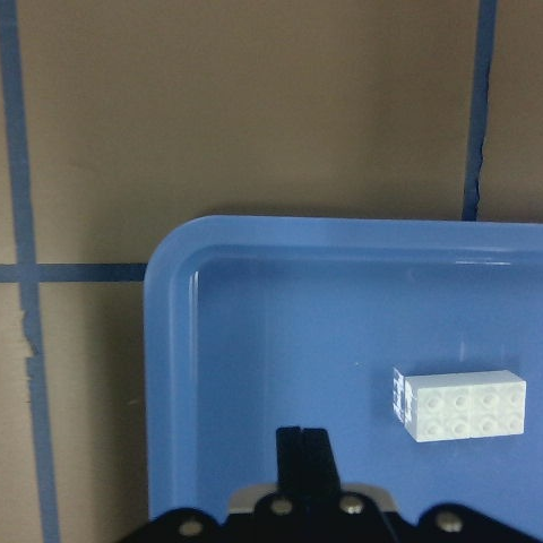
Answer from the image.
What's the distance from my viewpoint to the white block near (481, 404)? 29.2 cm.
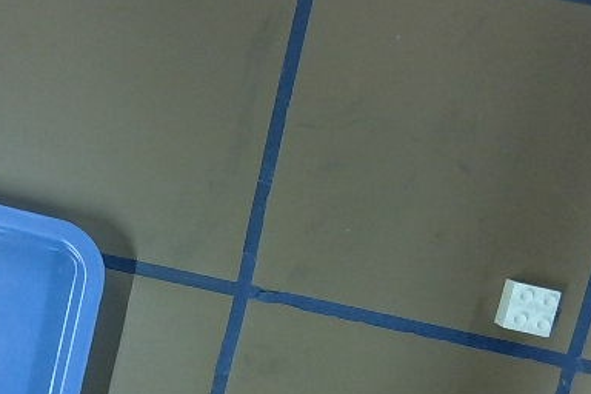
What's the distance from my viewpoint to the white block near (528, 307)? 47.9 cm.
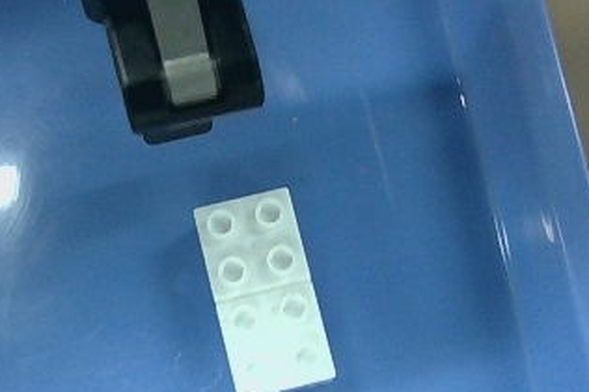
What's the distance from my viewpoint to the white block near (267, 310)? 27.3 cm.
